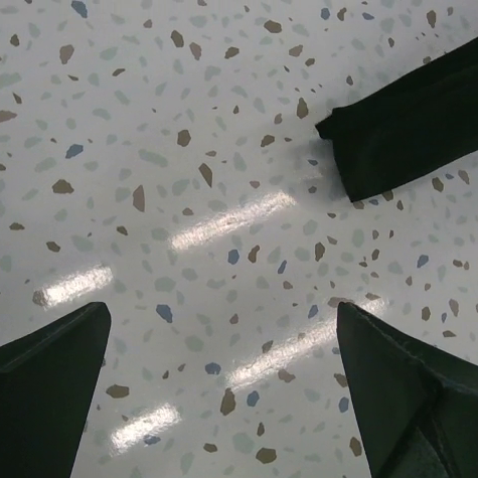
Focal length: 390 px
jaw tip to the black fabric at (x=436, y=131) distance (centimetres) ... 34.9
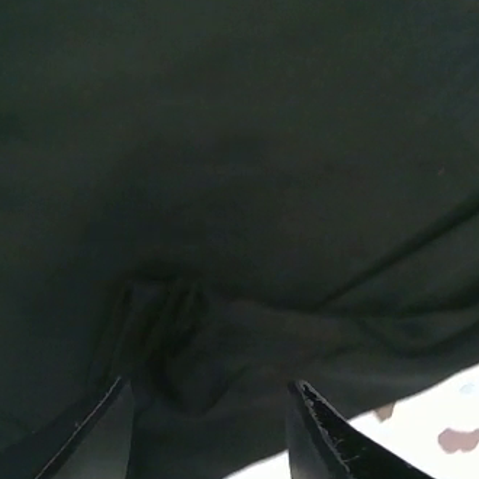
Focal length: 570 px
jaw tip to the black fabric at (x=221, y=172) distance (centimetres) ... 7.0
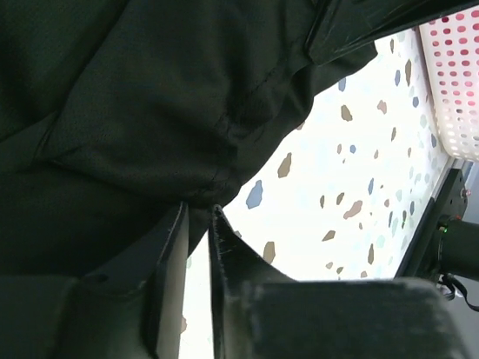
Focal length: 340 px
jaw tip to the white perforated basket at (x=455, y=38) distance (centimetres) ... 30.9
